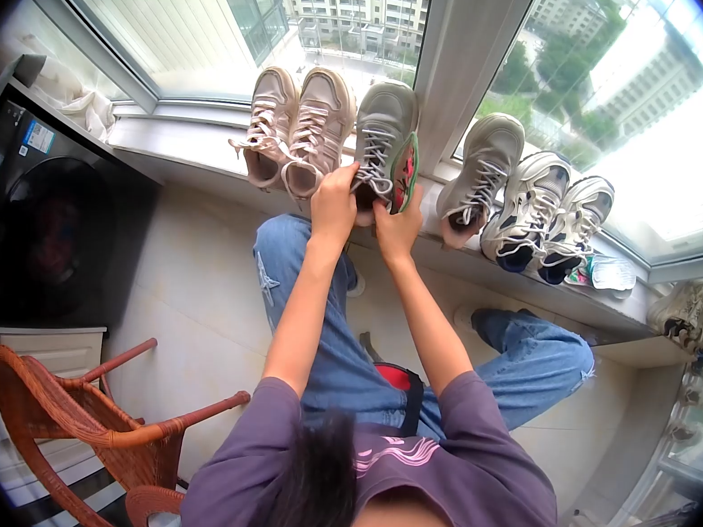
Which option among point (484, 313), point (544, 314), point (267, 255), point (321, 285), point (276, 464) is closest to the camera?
point (276, 464)

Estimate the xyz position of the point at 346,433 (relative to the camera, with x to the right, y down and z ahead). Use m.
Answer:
(-0.006, 0.192, 0.270)

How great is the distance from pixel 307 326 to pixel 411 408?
24.3 centimetres

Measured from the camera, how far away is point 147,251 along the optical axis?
889 millimetres

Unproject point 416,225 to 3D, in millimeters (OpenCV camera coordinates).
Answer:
(93, -54, 388)

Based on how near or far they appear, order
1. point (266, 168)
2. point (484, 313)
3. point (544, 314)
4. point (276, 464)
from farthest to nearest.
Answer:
1. point (544, 314)
2. point (484, 313)
3. point (266, 168)
4. point (276, 464)

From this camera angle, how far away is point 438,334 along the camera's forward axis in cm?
34.8

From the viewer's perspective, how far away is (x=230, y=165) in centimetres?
55.3

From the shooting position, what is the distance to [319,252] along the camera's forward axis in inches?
13.83

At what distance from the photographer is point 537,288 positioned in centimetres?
73.9

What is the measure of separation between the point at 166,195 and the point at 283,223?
0.815m

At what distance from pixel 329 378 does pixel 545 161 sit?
503 mm

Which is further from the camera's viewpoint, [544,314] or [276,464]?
[544,314]

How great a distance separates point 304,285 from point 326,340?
0.432ft

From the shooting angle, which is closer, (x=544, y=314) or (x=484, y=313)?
(x=484, y=313)

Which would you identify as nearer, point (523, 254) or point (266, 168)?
point (523, 254)

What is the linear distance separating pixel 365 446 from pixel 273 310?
0.243 m

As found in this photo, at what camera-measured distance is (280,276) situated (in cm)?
40.0

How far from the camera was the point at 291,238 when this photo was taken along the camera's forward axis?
0.403 metres

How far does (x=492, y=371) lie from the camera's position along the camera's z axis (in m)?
0.462

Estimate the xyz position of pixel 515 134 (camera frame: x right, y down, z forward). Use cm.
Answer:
(23.0, -18.0, 30.7)

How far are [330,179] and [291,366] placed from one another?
0.826 ft

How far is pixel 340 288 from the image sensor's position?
49.0cm
